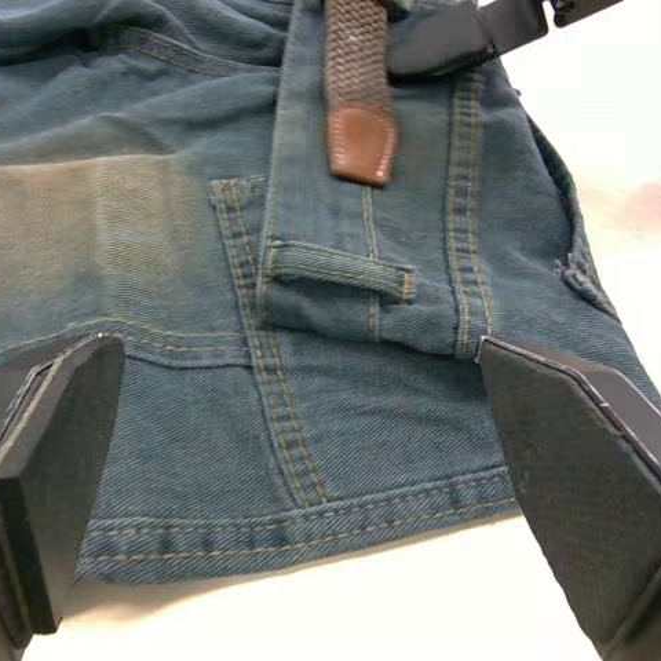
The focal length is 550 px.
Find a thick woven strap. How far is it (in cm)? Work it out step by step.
Position in the image: (362, 131)
Endpoints: (327, 94), (389, 90)
Apparent size = √((389 - 327)² + (94 - 90)²) = 62 px
Physical size ≈ 2.9 cm
Depth = focal length × physical size / apparent size = 550 × 2.9 / 62 = 25.7 cm
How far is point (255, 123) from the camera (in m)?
0.269
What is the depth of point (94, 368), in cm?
8.5
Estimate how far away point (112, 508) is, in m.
0.172
